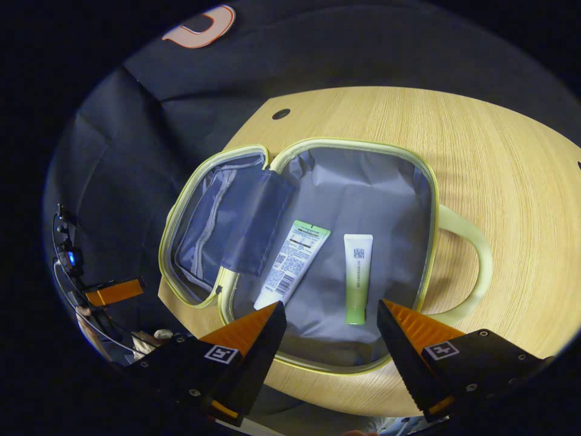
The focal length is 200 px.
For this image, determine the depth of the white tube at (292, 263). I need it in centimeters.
23 centimeters
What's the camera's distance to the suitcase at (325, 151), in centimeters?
25 centimeters
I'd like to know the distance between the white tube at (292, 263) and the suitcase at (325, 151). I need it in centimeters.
17 centimeters
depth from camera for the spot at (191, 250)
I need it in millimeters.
320 millimeters
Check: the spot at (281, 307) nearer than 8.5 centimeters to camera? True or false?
False
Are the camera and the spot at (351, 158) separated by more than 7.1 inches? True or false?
True
